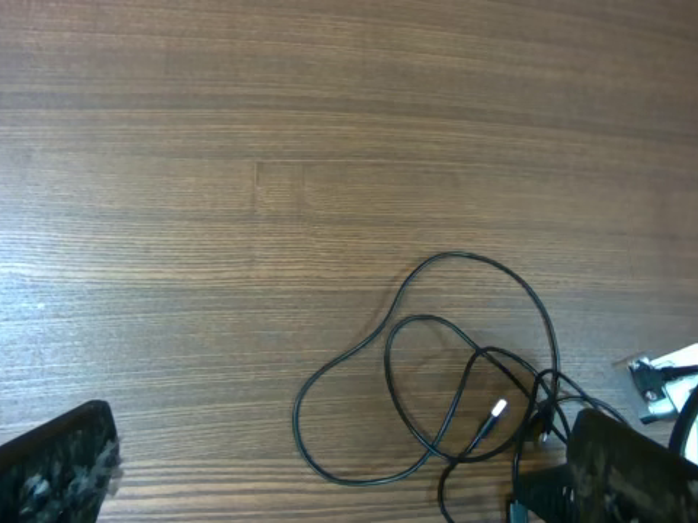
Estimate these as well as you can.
**Report the depth value at the spot at 659,82. [m] Leave out the unit.**
0.483

**What distance is the spot at 505,96 from the camera at? [m] Leave out the unit.**
0.440

**The spot at 572,53 and the spot at 413,453: which of them is farther from the lens?**
spot at 572,53

